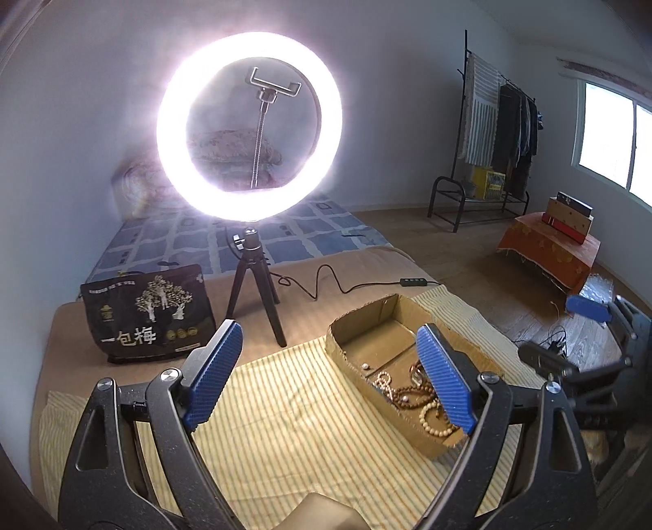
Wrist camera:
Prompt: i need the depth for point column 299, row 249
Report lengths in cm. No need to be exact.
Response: 74 centimetres

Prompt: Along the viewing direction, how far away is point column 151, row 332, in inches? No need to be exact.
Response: 13 inches

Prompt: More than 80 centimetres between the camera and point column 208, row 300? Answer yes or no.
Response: No

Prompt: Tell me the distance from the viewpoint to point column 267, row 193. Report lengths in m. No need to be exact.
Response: 0.34 metres

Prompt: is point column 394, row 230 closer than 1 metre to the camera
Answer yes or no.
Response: No

